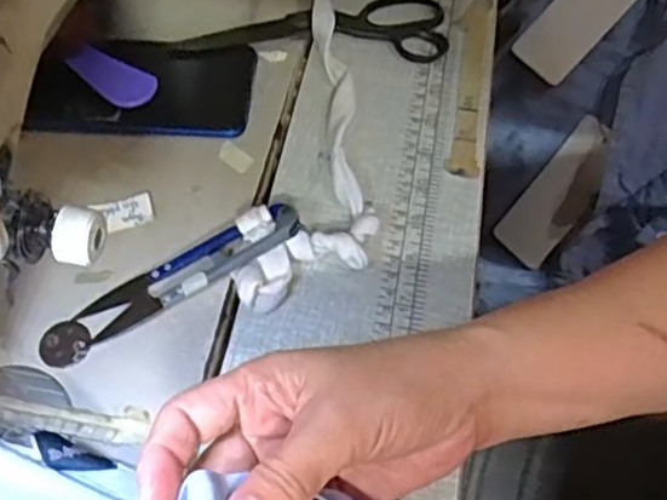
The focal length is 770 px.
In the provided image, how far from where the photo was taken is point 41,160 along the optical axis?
1.400ft

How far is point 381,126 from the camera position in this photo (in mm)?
453

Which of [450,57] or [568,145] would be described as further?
[568,145]

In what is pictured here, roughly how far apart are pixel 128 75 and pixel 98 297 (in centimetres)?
14.6

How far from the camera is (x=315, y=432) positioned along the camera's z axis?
0.27m

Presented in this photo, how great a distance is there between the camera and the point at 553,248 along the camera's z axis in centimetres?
61.9

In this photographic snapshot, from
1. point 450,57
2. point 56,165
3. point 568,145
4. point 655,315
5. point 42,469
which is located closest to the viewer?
point 42,469

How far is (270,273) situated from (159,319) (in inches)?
2.31

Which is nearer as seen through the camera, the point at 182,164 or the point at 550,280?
the point at 182,164

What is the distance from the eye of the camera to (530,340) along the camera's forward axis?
0.31 m

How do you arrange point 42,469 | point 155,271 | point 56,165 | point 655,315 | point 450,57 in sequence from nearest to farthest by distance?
point 42,469, point 655,315, point 155,271, point 56,165, point 450,57

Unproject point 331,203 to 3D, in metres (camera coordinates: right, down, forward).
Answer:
(-0.001, -0.025, 0.416)

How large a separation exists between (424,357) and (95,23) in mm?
318

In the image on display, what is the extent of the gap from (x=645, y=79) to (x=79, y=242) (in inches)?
18.14

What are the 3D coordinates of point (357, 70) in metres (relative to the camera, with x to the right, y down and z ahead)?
(0.015, -0.110, 0.476)

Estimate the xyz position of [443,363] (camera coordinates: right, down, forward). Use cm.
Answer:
(4.0, 4.2, 28.9)

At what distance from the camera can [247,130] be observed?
44.1cm

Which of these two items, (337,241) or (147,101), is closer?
(337,241)

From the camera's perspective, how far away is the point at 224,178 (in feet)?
1.40

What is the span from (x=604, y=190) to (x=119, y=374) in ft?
1.25

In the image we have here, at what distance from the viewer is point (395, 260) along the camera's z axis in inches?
15.66

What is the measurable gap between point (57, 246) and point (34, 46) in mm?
64

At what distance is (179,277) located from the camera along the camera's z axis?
381 mm
